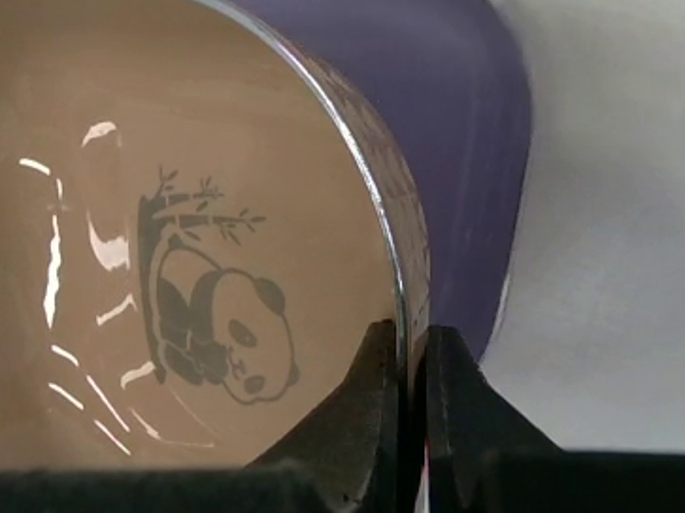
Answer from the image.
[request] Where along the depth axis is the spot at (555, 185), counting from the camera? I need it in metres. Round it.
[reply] 0.22 m
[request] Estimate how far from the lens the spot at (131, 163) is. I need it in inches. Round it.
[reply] 7 in
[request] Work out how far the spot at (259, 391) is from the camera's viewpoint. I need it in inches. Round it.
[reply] 7 in
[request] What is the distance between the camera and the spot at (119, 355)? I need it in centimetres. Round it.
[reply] 20 cm
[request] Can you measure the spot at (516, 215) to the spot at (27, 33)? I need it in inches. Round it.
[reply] 6 in
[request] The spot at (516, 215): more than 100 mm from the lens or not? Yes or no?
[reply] Yes
